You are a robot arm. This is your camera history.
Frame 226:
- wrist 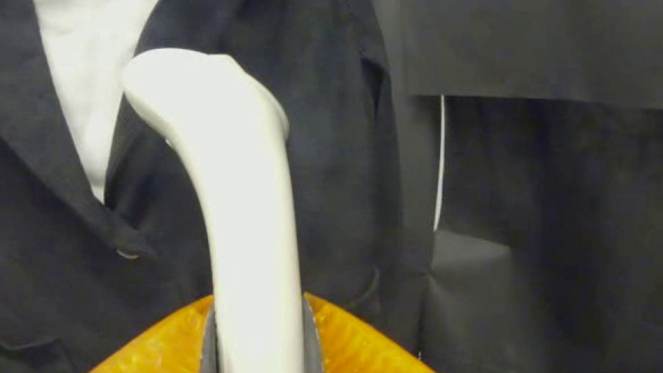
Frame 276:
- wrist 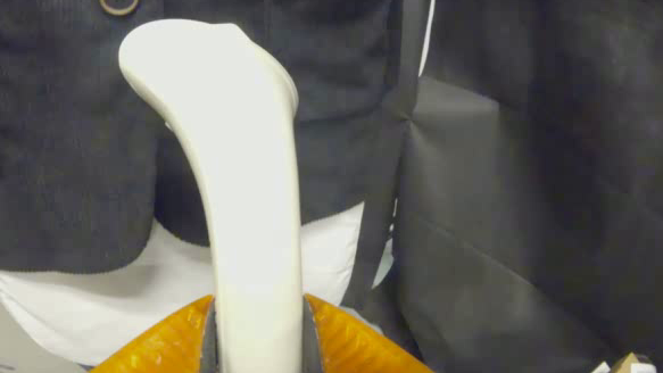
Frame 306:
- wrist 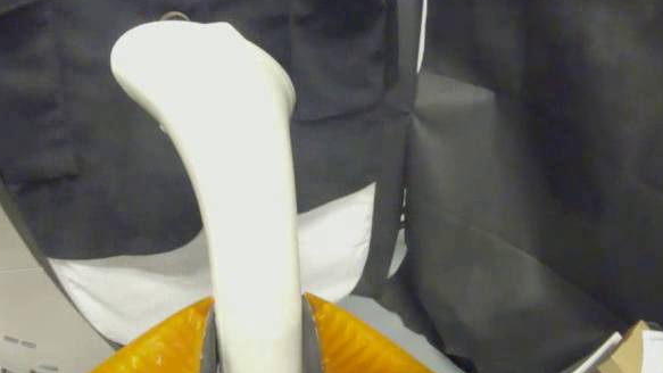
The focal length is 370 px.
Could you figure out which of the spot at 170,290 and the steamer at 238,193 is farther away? The spot at 170,290 is further away.
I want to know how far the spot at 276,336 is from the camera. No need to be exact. Maybe 115 mm.
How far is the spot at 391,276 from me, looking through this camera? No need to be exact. Estimated at 1296 mm.
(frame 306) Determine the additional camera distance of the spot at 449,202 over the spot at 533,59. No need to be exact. It's 349 mm farther away.
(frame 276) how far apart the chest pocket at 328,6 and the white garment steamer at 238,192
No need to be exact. Estimated: 154 mm.
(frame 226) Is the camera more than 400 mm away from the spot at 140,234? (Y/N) N
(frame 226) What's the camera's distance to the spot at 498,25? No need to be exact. Around 555 mm.
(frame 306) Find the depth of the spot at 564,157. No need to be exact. 685 mm or so.
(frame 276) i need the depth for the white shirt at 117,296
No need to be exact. That's 236 mm.
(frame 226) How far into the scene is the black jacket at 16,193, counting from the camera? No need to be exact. The camera is 163 mm from the black jacket at 16,193.
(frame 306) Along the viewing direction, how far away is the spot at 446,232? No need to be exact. The camera is 1036 mm from the spot at 446,232.
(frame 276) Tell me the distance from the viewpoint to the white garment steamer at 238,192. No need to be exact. Close to 128 mm.
